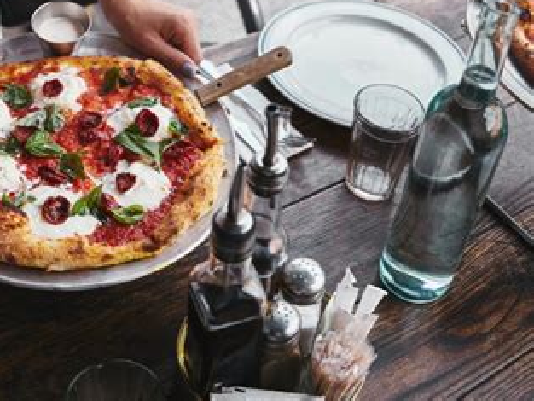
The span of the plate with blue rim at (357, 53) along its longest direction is 0.24 m.
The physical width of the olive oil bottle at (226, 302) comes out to 0.06 m.
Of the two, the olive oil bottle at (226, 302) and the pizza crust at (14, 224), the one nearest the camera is the olive oil bottle.
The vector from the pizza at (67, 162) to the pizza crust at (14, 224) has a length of 0.11 m.
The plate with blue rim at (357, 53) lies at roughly 1.48 m from the camera.
